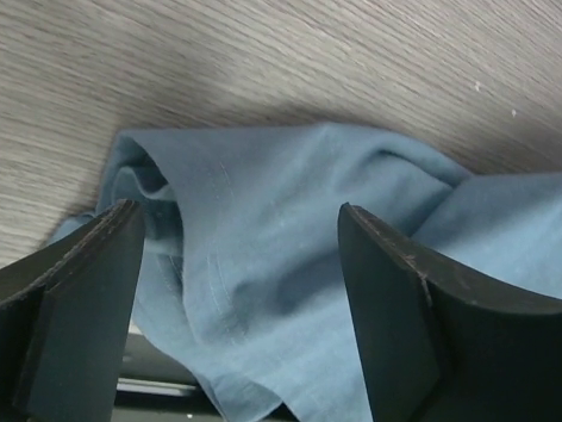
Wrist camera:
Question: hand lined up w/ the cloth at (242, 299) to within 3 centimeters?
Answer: No

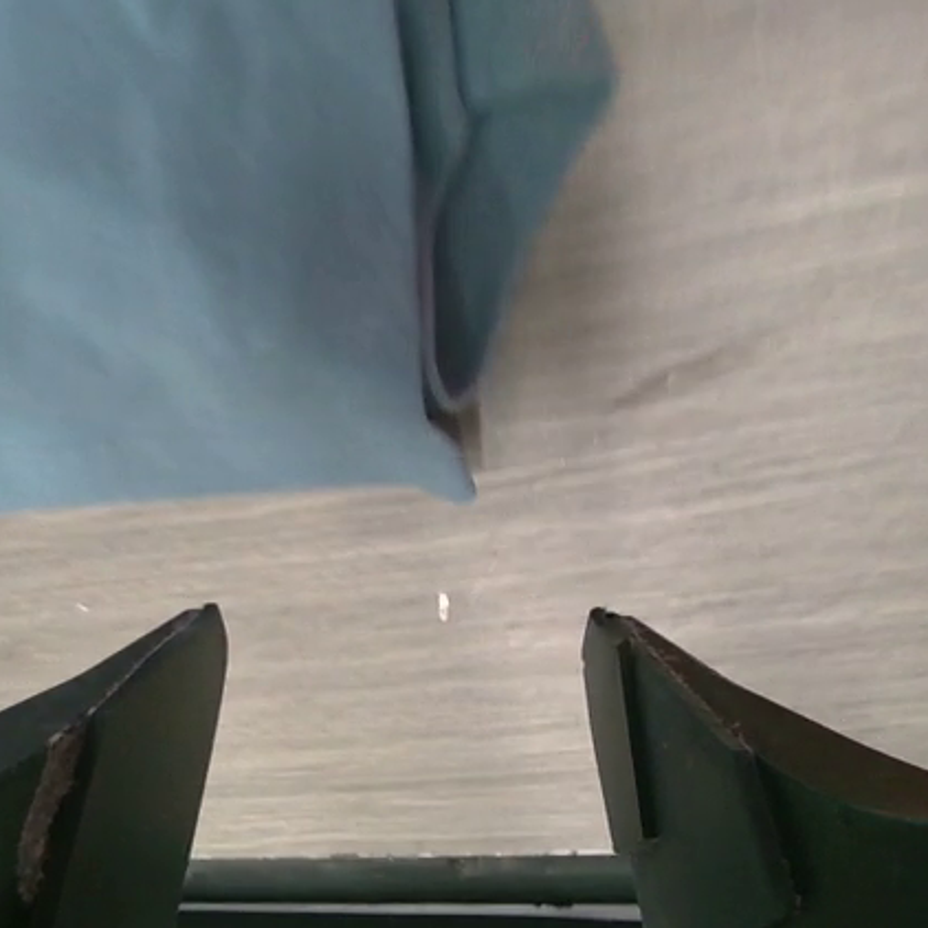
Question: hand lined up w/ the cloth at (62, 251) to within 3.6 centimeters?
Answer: No

